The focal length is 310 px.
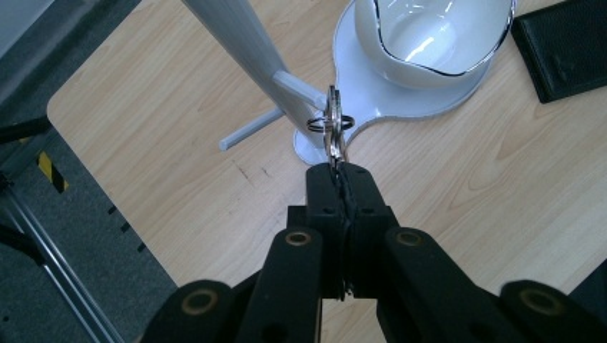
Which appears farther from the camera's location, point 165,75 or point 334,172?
point 165,75

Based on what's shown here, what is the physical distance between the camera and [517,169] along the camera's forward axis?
0.311 m

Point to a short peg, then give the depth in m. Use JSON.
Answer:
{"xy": [298, 89], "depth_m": 0.126}

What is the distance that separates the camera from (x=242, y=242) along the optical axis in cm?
35.3

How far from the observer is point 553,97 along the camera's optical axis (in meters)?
0.303

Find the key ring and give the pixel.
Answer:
(332, 126)

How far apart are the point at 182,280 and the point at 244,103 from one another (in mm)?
221

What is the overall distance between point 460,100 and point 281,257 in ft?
1.022

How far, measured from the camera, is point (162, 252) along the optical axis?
37.0 cm

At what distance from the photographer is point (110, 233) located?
1081mm

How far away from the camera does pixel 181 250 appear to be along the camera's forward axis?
1.200 ft

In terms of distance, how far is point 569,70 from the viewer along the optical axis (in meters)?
0.299

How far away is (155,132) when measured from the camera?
0.392m

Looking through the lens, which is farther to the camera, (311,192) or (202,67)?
(202,67)

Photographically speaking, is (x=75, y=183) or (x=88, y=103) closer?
(x=88, y=103)

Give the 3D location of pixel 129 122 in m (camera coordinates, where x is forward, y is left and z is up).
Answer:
(0.401, 0.226, 0.065)

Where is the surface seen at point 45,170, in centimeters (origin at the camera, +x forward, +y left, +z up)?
(116.1, 97.6, 0.4)

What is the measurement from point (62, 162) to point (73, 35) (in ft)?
1.634

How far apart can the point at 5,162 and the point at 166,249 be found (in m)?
1.294
